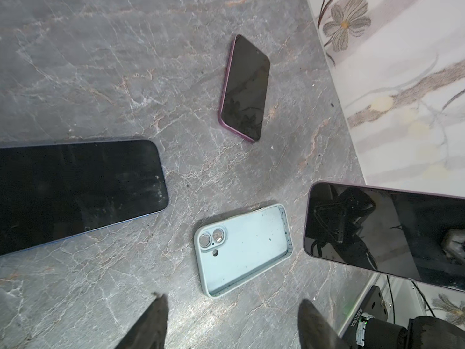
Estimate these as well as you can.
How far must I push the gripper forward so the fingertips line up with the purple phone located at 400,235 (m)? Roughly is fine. Approx. 0.08 metres.
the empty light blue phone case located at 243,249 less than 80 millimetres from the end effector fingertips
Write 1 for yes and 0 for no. 0
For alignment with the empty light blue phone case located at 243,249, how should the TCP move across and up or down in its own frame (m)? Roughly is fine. 0.02 metres right; 0.10 metres down.
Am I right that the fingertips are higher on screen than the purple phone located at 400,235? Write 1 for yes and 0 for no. 0.
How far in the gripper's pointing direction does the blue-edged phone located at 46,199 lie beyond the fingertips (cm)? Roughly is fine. Approx. 8 centimetres.
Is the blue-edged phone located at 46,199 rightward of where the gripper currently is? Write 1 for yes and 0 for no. 0
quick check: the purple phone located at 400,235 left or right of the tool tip Right.
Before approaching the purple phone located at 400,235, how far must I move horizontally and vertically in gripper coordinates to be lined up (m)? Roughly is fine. 0.14 metres right; 0.03 metres down.
